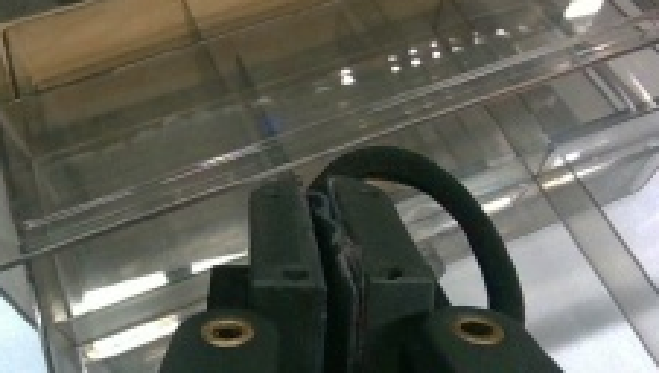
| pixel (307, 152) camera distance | 6.5 inches |
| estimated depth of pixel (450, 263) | 10.0 inches |
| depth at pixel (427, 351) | 2.9 inches |
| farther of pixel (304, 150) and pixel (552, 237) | Pixel (552, 237) |
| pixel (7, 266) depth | 5.6 inches |
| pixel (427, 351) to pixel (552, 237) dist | 8.3 inches |
